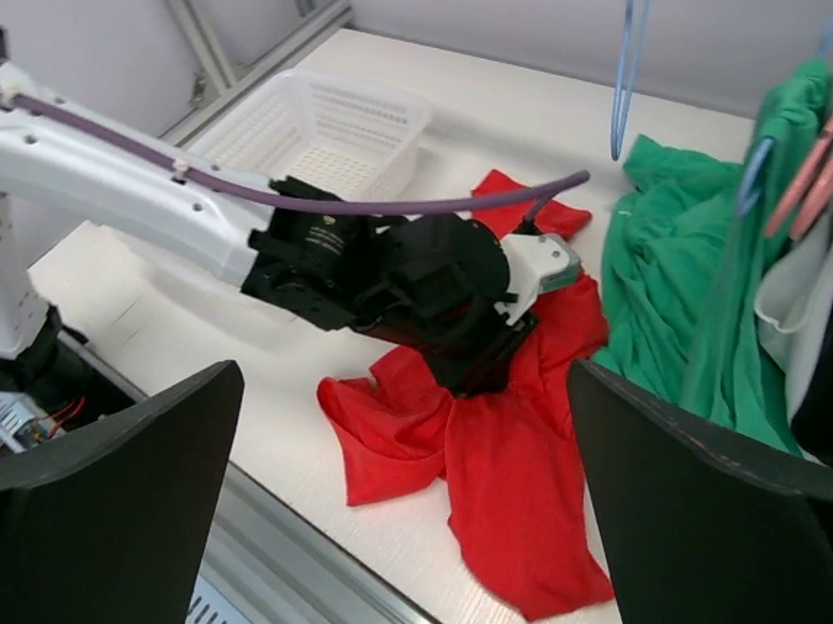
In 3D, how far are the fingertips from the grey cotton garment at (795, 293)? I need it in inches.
I'd put it at 12.9 in.
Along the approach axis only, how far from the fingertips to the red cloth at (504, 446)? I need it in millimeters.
The red cloth at (504, 446) is 132 mm ahead.
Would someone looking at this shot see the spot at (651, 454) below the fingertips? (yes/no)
Yes.
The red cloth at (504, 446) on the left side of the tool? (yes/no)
No.
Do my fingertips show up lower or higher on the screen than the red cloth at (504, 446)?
The fingertips are higher in the picture.
